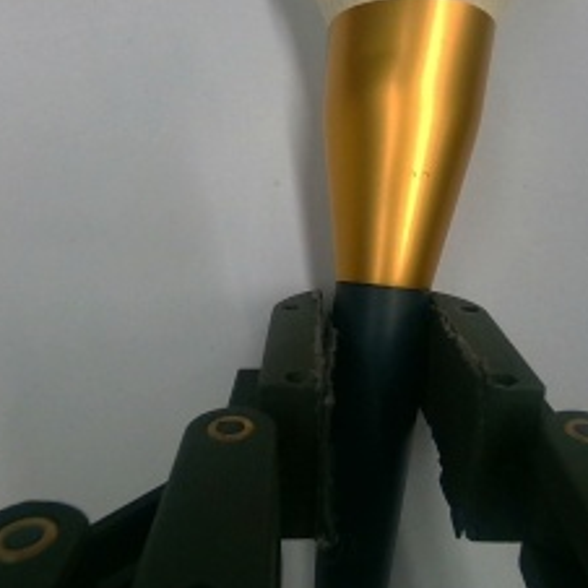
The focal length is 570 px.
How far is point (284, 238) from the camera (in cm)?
11.4
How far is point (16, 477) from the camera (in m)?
0.113
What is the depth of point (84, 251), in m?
0.114
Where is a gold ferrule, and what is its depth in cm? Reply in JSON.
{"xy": [412, 42], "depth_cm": 8.1}
